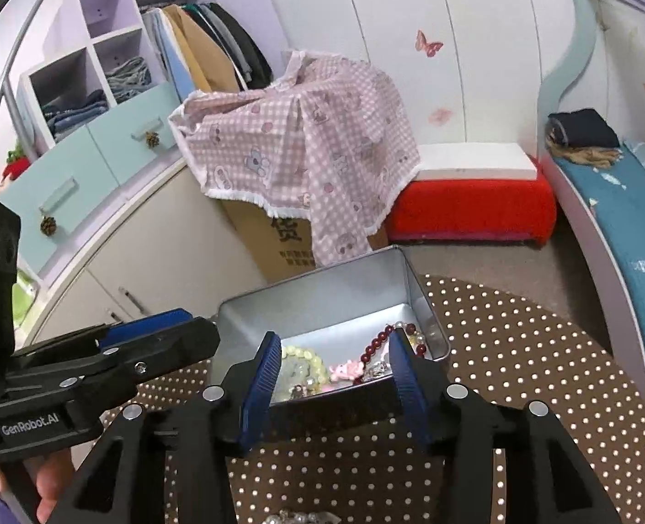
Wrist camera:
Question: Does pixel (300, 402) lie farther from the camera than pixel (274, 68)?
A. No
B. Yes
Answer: A

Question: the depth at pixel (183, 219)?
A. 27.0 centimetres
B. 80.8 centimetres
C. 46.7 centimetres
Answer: B

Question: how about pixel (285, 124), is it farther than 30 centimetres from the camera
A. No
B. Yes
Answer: B

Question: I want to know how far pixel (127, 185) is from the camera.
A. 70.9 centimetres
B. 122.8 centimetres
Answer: A

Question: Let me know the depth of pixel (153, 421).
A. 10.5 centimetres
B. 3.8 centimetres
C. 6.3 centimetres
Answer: C

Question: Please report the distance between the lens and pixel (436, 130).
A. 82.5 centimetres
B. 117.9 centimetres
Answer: B

